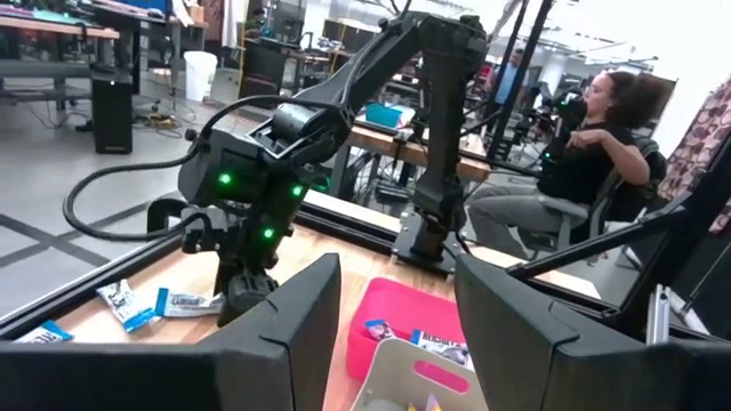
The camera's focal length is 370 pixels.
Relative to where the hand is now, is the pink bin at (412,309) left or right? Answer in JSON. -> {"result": "right"}
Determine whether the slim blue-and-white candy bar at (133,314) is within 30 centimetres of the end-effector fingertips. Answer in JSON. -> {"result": false}
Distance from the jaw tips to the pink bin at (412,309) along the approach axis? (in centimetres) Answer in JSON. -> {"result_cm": 32.6}
